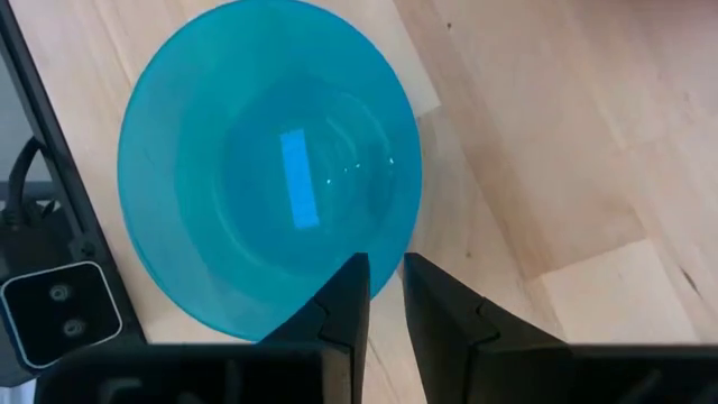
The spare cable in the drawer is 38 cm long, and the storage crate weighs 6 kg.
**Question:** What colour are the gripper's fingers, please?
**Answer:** Black

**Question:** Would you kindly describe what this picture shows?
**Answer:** A translucent blue bowl with a small blue strip in it sits on a light wooden surface, with black gripper fingers at the bottom edge and some dark equipment on the left.

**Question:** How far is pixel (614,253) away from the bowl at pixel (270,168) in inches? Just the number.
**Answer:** 5.7

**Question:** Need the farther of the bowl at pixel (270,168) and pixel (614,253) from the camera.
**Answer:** bowl at pixel (270,168)

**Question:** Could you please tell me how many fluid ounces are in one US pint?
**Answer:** There are 16 US fluid ounces in one US pint.

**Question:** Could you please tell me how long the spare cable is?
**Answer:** 38 cm

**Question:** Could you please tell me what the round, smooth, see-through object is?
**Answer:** It is a bowl.

